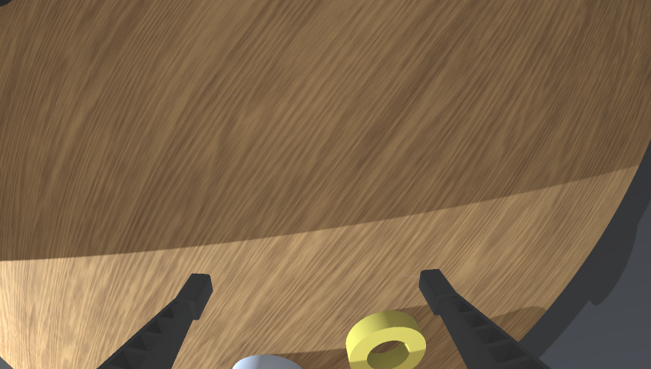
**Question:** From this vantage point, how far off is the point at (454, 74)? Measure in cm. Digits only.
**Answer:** 17.2

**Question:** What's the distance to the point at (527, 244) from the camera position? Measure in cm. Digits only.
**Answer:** 20.9

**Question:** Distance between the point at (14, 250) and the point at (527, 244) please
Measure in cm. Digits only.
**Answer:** 44.3

